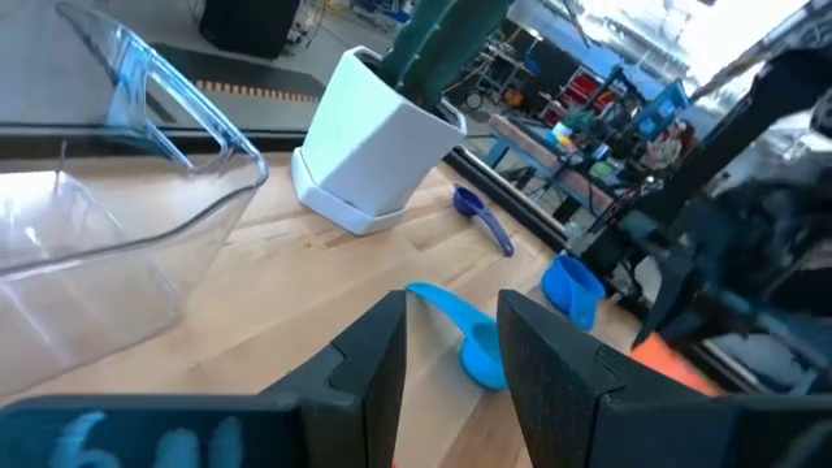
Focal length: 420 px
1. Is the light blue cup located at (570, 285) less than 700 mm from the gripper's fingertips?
yes
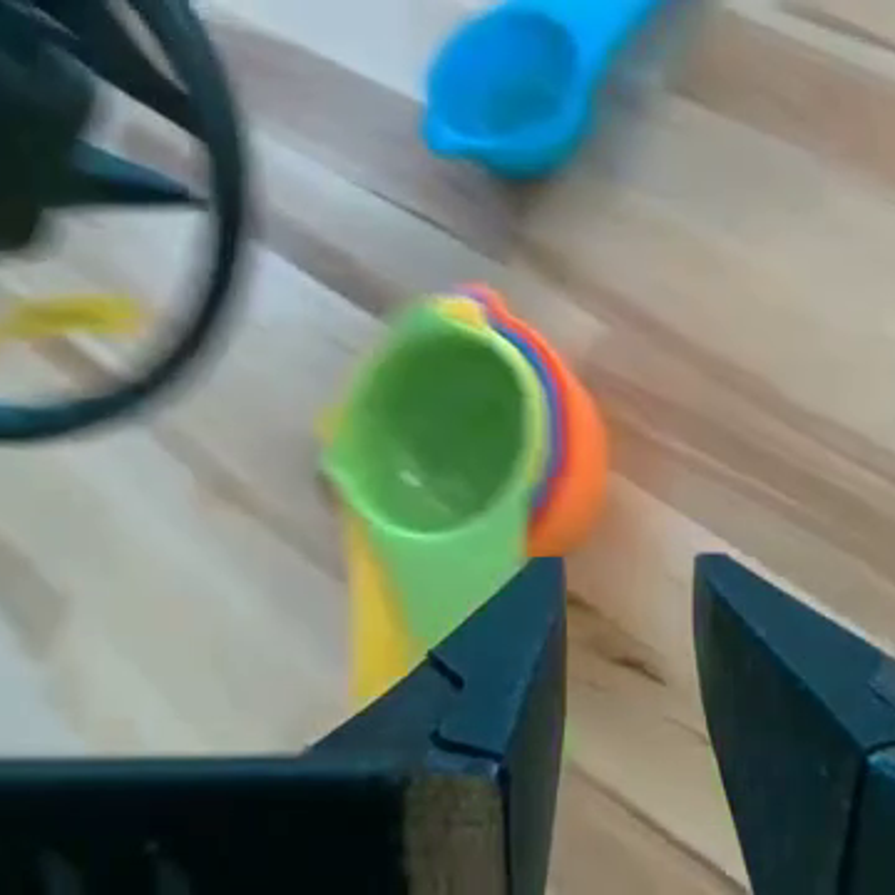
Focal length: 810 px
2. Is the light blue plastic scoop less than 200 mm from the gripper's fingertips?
no
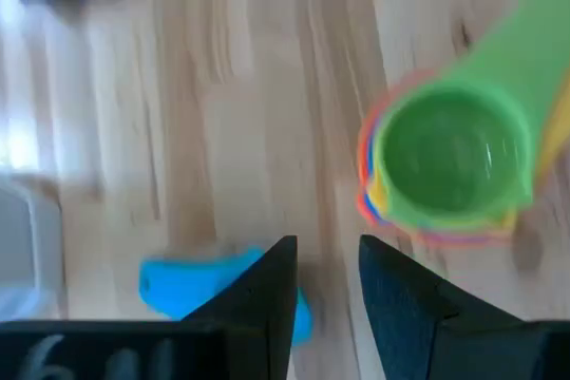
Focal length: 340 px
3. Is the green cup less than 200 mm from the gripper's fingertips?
yes
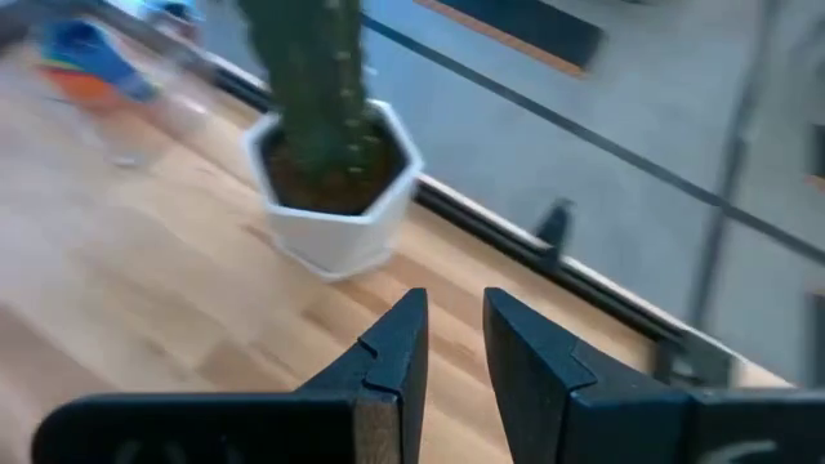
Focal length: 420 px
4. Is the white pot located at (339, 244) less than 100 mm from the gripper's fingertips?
no
